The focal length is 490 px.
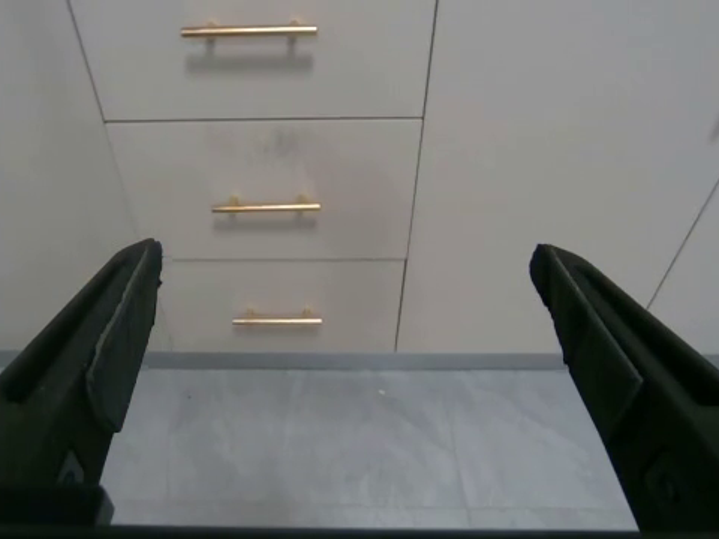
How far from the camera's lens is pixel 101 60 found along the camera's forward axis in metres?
0.541

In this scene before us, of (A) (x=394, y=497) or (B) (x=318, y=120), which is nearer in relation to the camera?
(B) (x=318, y=120)

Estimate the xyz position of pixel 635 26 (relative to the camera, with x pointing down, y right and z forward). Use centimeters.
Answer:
(-26.3, 29.6, 55.4)

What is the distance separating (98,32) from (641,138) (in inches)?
26.26

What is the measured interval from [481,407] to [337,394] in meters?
0.271

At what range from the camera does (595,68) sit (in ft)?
1.911

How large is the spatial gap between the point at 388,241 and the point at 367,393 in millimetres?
360

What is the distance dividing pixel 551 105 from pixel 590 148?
0.292ft

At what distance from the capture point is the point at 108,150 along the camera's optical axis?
62.1cm

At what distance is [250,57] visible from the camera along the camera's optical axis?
548 mm

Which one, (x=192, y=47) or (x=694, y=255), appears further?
(x=694, y=255)

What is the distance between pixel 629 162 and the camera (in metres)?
0.672

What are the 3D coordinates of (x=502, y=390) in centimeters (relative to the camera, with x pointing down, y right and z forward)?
(23.2, 27.2, 96.9)

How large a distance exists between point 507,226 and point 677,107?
0.794 feet

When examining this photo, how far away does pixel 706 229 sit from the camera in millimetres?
762

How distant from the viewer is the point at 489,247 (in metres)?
0.755

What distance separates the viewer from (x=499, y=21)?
21.25 inches

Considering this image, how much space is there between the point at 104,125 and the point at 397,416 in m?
0.691

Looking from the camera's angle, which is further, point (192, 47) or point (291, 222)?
point (291, 222)

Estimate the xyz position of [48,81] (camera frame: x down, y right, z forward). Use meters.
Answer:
(-0.227, -0.375, 0.555)

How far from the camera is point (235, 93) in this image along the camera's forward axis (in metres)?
0.576
